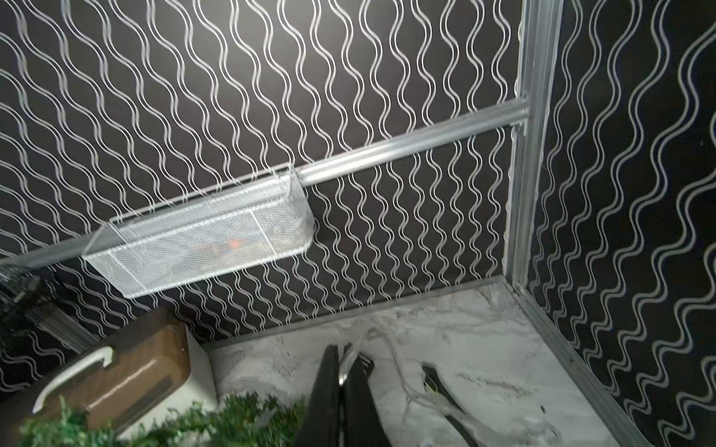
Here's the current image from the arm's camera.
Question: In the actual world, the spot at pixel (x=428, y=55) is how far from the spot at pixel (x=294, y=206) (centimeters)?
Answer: Roughly 33.3 cm.

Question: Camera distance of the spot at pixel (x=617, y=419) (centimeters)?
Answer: Roughly 40.5 cm.

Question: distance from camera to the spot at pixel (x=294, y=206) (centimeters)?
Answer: Roughly 41.9 cm.

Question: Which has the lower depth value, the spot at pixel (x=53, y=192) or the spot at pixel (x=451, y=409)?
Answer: The spot at pixel (x=451, y=409).

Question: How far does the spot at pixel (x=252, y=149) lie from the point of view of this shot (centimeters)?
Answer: Roughly 50.6 cm.

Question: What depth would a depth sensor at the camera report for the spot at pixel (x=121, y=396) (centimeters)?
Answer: Roughly 46.1 cm.

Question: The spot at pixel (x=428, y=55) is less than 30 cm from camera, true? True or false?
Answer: False.

